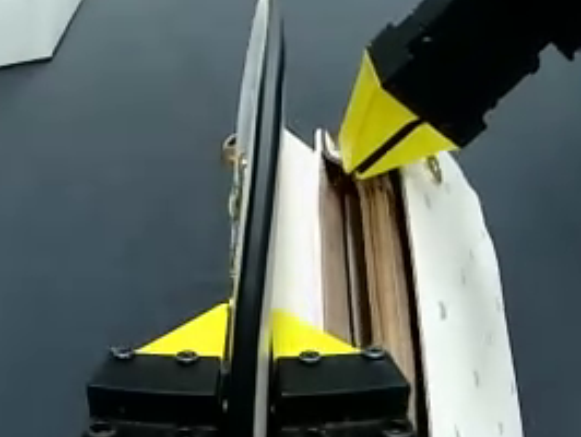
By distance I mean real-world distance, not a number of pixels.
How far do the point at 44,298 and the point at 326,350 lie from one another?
0.928ft

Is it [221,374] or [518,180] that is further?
[518,180]

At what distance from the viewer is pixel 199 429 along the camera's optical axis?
0.08 metres

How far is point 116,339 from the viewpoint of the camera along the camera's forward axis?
0.29 metres

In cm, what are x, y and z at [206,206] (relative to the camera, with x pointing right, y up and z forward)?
(-6.5, 0.9, 35.8)

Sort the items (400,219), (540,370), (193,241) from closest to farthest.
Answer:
(400,219) < (540,370) < (193,241)

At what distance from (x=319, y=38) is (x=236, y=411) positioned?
18.12 inches

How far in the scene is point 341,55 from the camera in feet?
1.52

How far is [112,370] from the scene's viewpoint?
0.09 meters

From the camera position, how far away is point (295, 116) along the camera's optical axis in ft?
1.35

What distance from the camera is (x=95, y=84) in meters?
0.45

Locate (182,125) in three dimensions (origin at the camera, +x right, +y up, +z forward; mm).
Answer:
(-99, 85, 411)

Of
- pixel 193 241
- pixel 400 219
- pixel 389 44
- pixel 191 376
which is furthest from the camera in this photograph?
pixel 193 241

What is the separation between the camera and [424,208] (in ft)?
0.65

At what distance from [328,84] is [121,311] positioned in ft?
0.93

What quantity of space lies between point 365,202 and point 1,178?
0.36m

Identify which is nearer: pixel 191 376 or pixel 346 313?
pixel 191 376

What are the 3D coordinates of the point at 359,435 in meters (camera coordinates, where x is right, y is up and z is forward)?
(0.013, -0.041, 0.080)

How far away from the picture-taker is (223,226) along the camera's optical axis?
347 mm

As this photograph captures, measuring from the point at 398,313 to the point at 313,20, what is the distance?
433 mm

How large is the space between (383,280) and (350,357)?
76mm

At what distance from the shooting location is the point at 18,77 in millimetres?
469

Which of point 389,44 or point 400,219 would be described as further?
point 400,219
